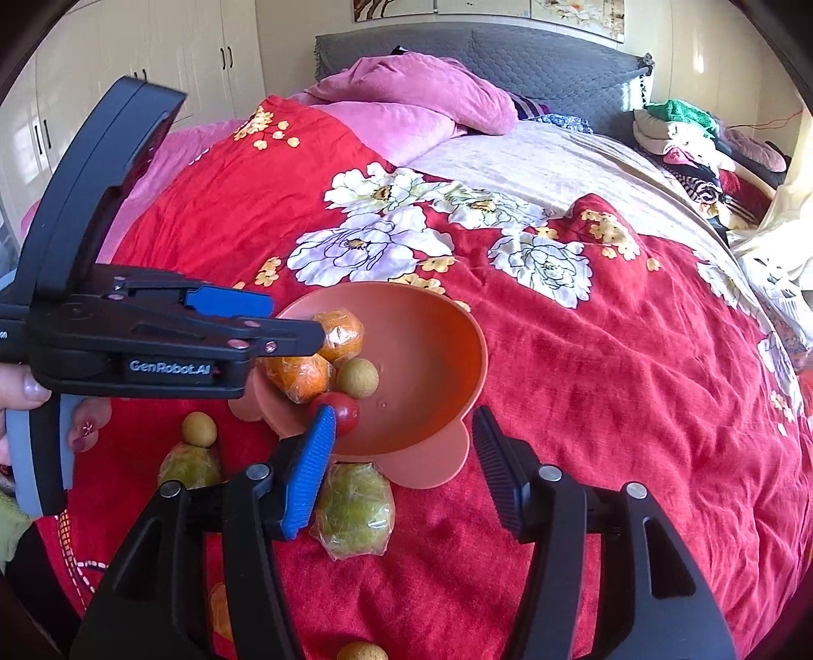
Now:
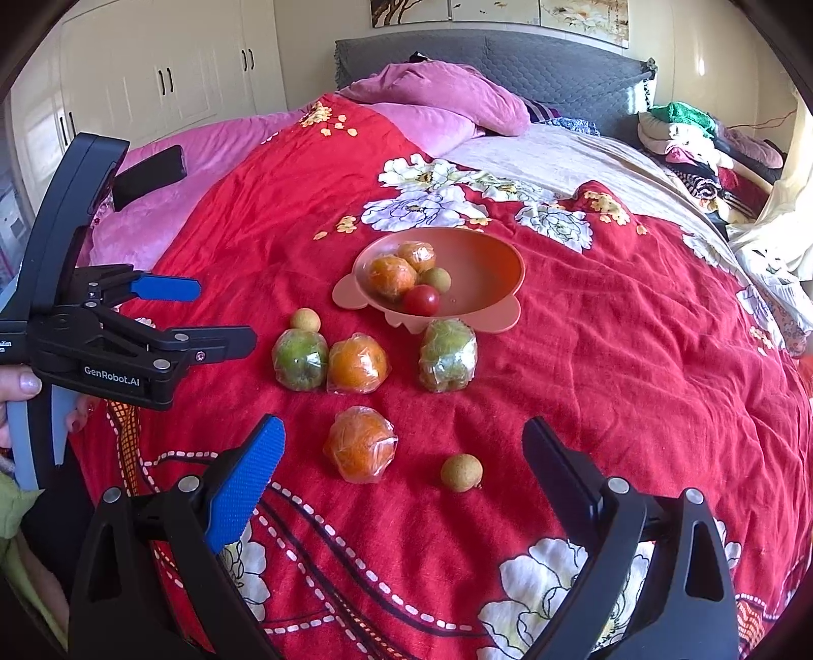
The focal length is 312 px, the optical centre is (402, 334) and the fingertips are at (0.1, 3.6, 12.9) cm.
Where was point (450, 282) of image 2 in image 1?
[378, 380]
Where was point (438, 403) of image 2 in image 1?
[340, 575]
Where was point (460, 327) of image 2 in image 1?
[370, 484]
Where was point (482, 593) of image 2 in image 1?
out of view
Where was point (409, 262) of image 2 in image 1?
[321, 351]
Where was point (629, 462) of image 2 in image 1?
out of view
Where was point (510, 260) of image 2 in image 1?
[469, 340]
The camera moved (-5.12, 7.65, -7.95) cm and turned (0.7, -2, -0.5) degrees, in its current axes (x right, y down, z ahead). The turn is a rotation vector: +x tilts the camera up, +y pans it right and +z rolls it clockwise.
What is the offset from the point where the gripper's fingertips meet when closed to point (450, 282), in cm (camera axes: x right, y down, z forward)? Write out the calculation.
Same point in image 1: (378, 380)
Lens distortion: small
Without the rotation = (378, 380) rotated by (-0.7, 2, 0.5) degrees = (388, 384)
Parallax in y = 384 - 282 = 102 px
Pixels from centre = 384 - 334 = 50 px
Depth = (focal length * move down - pixels from centre * move ahead) / parallax = (312 * 7.65 - 50 * (-7.95)) / 102 = (2386.8 - (-397.5)) / 102 = 2784.3 / 102 = 27.3 cm
Right of the camera ~ 4.3 cm
Down from the camera ~ -4.7 cm
Offset = (right, down, depth) - fingertips = (4.3, -4.7, 27.3) - (0.1, 3.6, 12.9) = (4.2, -8.3, 14.4) cm
Between the fingers? no
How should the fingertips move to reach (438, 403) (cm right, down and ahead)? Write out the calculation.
Same point in image 1: (340, 575)
Lens distortion: too large to triangulate
Depth by eye ~ 19.8 cm
Right of the camera = (x - centre x) * depth / focal length = (438 - 402) * 19.8 / 312 = 2.3 cm
Down from the camera = (y - centre y) * depth / focal length = (403 - 334) * 19.8 / 312 = 4.4 cm
Offset = (right, down, depth) - fingertips = (2.3, 4.4, 19.8) - (0.1, 3.6, 12.9) = (2.2, 0.8, 6.9) cm
Between the fingers? no
